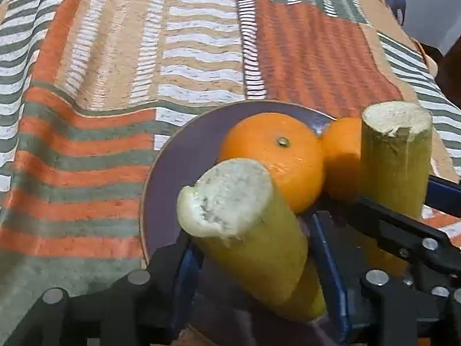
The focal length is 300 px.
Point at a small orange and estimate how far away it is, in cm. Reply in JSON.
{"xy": [277, 140], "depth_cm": 16.8}
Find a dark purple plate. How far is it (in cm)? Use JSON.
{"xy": [226, 315], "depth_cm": 14.0}
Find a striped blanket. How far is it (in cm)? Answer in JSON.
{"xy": [14, 149], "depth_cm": 14.8}
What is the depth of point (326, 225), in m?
0.105
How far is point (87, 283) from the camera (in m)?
0.139
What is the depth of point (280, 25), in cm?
32.3
